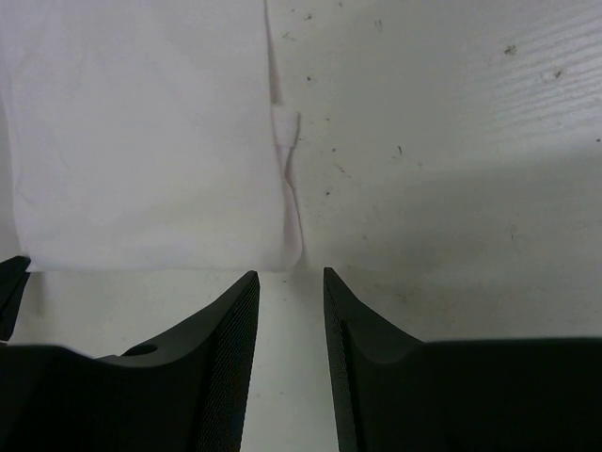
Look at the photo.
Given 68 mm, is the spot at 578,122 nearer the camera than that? Nope.
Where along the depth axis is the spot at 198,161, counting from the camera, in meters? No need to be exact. Roughly 0.20 m.
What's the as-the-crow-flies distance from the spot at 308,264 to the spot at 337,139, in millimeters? Roughly 56 mm.
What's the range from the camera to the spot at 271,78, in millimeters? Roughly 161 mm.
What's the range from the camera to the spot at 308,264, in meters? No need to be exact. Roughly 0.17 m.
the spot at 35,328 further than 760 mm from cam Nope.
